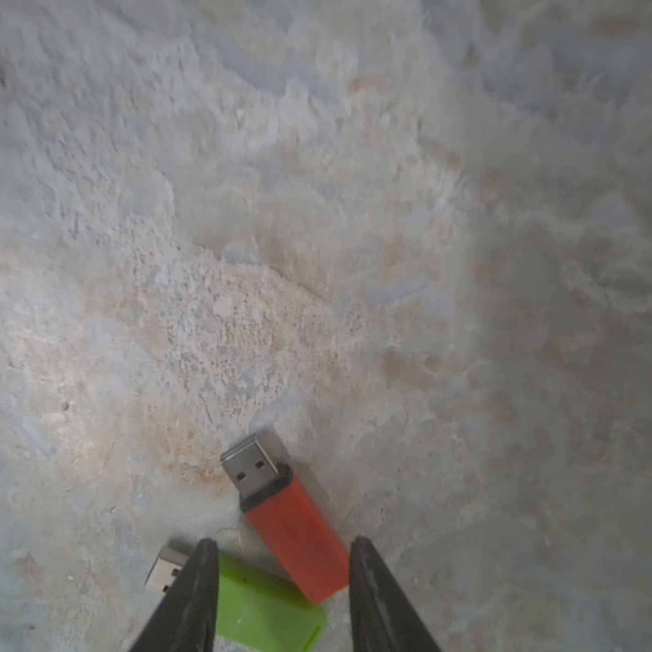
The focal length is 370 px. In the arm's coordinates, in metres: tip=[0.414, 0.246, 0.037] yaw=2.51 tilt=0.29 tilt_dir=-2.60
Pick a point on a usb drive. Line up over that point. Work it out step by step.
Usb drive: pixel (292, 531)
Where the gripper would land: (280, 529)
Error right in the image ≈ 0.003 m
Error up in the image ≈ -0.001 m
Image right, in the arm's axes = (cos(yaw), sin(yaw)) = (cos(2.51), sin(2.51)) = (-0.807, 0.590)
Image up, in the arm's axes = (-sin(yaw), cos(yaw)) = (-0.590, -0.807)
Move = error right × image right + error up × image up = 0.003 × (-0.807, 0.590) + (-0.001) × (-0.590, -0.807) = (-0.002, 0.003) m
Target = tip + move = (0.414, 0.246) + (-0.002, 0.003) = (0.412, 0.249) m
Length of the move = √((-0.002)² + 0.003²) = 0.004 m
Lined up before moving (within 0.02 m)? 0.004 < 0.02, so yes
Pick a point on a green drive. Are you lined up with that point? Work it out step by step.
Green drive: pixel (267, 613)
Where the gripper would land: (280, 529)
Error right in the image ≈ -0.004 m
Error up in the image ≈ -0.029 m
Image right, in the arm's axes = (cos(yaw), sin(yaw)) = (cos(2.51), sin(2.51)) = (-0.807, 0.590)
Image up, in the arm's axes = (-sin(yaw), cos(yaw)) = (-0.590, -0.807)
Move = error right × image right + error up × image up = -0.004 × (-0.807, 0.590) + (-0.029) × (-0.590, -0.807) = (0.020, 0.021) m
Target = tip + move = (0.414, 0.246) + (0.020, 0.021) = (0.434, 0.267) m
Length of the move = √(0.020² + 0.021²) = 0.029 m
Lined up (within 0.02 m)? 0.029 ≥ 0.02, so no
